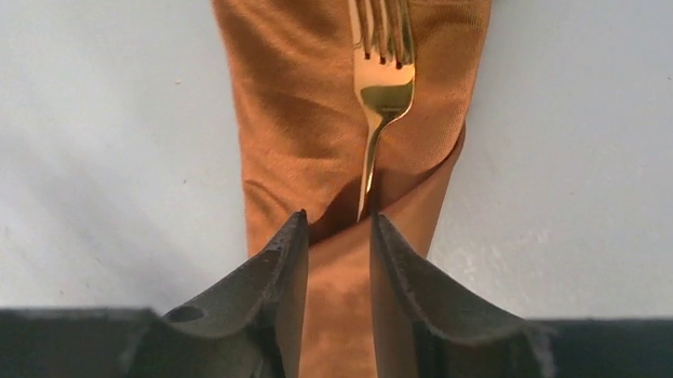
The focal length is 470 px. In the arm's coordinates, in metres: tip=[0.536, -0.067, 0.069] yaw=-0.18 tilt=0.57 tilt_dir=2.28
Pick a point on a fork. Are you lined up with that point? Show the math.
Fork: pixel (384, 92)
Spot straight below the gripper: (383, 164)
Gap right in the picture ≈ 0.001 m
Gap up in the picture ≈ 0.033 m
Picture right, in the arm's axes = (cos(yaw), sin(yaw)) = (cos(-0.18), sin(-0.18)) = (0.984, -0.179)
Picture up, in the arm's axes = (-sin(yaw), cos(yaw)) = (0.179, 0.984)
Move = gap right × picture right + gap up × picture up = 0.001 × (0.984, -0.179) + 0.033 × (0.179, 0.984) = (0.007, 0.032) m
Target = tip + move = (0.536, -0.067) + (0.007, 0.032) = (0.543, -0.035) m
Length of the move = √(0.007² + 0.032²) = 0.033 m
Lined up (within 0.02 m)? 0.033 ≥ 0.02, so no
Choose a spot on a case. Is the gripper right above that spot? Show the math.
Case: pixel (313, 92)
Spot straight below the gripper: (383, 164)
Gap right in the picture ≈ -0.028 m
Gap up in the picture ≈ 0.025 m
Picture right, in the arm's axes = (cos(yaw), sin(yaw)) = (cos(-0.18), sin(-0.18)) = (0.984, -0.179)
Picture up, in the arm's axes = (-sin(yaw), cos(yaw)) = (0.179, 0.984)
Move = gap right × picture right + gap up × picture up = -0.028 × (0.984, -0.179) + 0.025 × (0.179, 0.984) = (-0.023, 0.030) m
Target = tip + move = (0.536, -0.067) + (-0.023, 0.030) = (0.513, -0.037) m
Length of the move = √((-0.023)² + 0.030²) = 0.038 m
Lined up (within 0.02 m)? 0.038 ≥ 0.02, so no
